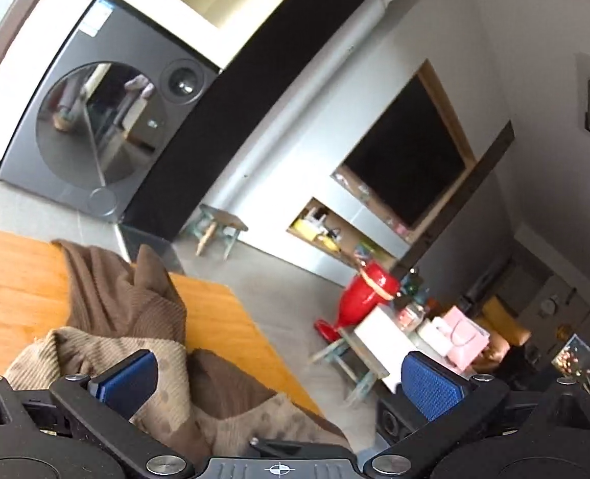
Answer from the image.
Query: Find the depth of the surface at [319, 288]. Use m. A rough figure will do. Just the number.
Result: 3.09
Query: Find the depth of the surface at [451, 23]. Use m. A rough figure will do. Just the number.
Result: 2.57
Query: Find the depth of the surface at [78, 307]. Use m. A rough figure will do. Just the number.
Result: 0.29
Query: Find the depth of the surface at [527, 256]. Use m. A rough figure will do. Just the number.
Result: 5.24
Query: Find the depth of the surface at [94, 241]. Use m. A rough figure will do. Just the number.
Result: 1.34
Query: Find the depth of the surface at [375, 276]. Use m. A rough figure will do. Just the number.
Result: 2.11
